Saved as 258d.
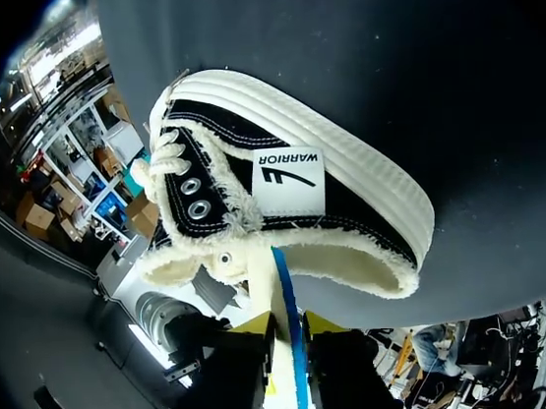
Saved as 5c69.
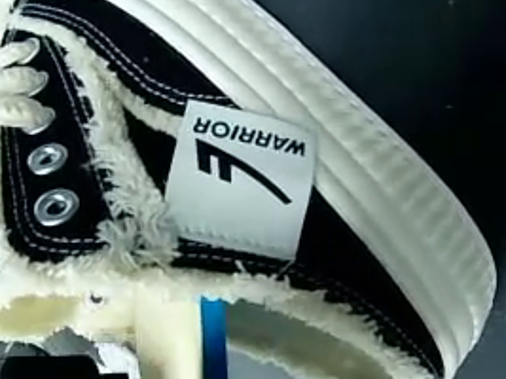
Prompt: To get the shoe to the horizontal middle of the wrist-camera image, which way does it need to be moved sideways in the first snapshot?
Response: left

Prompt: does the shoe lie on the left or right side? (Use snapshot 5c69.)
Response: left

